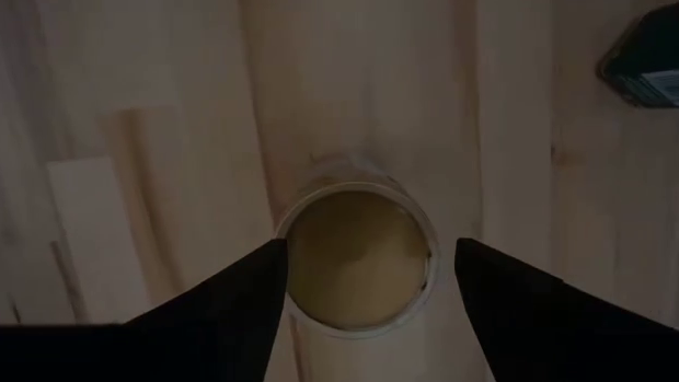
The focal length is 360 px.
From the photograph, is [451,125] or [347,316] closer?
[347,316]

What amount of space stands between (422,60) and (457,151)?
0.061 m

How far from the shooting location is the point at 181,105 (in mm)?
217

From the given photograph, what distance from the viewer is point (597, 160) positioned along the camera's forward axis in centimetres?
23.0

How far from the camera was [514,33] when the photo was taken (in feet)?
0.698

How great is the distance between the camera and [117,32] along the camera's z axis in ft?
0.681

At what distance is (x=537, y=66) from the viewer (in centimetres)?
21.7

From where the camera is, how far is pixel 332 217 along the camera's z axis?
0.121m

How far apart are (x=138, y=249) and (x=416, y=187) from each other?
188mm

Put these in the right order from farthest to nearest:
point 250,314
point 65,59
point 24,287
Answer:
point 24,287 → point 65,59 → point 250,314

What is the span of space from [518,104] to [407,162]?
0.256 feet

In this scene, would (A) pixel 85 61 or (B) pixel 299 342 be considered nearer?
(A) pixel 85 61

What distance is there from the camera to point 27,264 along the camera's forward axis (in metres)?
0.235

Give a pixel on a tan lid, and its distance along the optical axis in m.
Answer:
[357, 263], 0.124 m

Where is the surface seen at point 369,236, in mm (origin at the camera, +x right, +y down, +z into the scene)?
(10, 16, 123)

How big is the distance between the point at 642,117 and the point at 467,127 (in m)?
0.115

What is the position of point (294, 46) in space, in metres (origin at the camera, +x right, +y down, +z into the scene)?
(-0.027, -0.086, 0.212)

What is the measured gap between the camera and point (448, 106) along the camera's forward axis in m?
0.221
